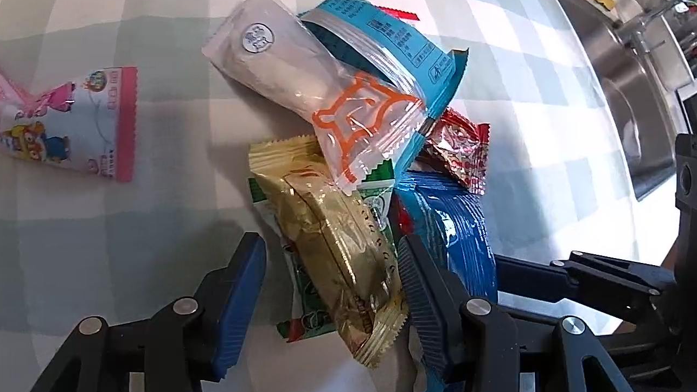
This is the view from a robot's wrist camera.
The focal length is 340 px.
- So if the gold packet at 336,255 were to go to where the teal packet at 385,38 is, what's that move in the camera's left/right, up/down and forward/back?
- right 2.6 cm / up 10.0 cm / forward 4.5 cm
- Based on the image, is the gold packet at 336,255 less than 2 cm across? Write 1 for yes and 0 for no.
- 0
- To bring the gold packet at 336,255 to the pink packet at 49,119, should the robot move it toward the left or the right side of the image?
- left
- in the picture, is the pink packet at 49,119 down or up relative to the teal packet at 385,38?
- down
